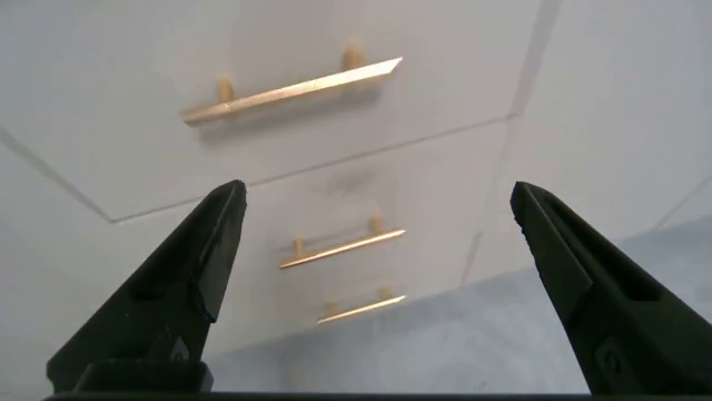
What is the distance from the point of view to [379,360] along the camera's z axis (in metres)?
0.793

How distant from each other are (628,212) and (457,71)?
524mm

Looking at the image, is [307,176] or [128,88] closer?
[128,88]

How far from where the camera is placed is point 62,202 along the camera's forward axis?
28.6cm

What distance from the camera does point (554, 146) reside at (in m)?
0.392

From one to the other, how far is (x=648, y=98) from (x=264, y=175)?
39.2cm

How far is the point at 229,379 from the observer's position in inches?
31.90

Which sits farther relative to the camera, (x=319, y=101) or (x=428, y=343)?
(x=428, y=343)

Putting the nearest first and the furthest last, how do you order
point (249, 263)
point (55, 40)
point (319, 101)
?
point (55, 40), point (319, 101), point (249, 263)

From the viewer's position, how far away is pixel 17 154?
0.245 meters

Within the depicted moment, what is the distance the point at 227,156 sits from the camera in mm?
291

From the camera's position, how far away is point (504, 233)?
0.544m

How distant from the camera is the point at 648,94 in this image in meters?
0.364

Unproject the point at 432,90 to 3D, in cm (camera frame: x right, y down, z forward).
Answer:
(6.4, -8.8, 29.2)

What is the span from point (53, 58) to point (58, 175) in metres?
0.102

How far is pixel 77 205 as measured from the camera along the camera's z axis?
0.293 m

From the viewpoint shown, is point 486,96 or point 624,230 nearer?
point 486,96

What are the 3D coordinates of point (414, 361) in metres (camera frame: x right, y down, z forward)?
(0.132, 0.347, 0.782)

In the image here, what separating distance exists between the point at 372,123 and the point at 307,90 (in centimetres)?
6.9

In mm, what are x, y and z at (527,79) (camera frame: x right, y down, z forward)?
(150, -103, 309)

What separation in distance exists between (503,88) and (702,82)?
24.1cm

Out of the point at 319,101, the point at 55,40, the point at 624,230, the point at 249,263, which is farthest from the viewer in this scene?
the point at 624,230

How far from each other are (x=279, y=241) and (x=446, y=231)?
22.0 centimetres
